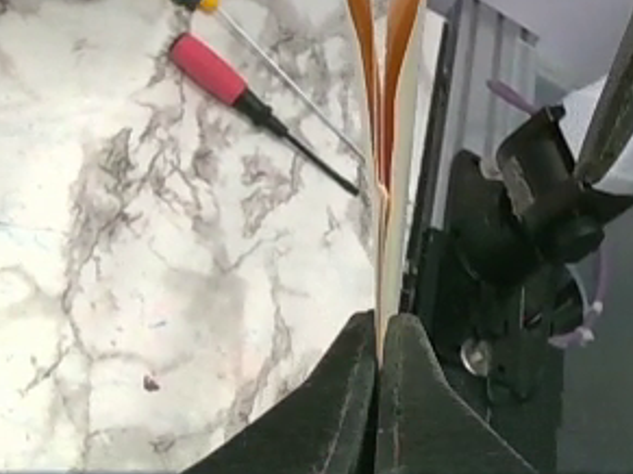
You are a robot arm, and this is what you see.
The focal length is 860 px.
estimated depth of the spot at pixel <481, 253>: 60.2 cm
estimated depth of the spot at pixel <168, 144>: 56.5 cm
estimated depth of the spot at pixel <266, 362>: 51.7 cm
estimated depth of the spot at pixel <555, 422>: 59.4 cm
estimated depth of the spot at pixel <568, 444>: 58.9 cm
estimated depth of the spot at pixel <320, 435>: 9.2 cm
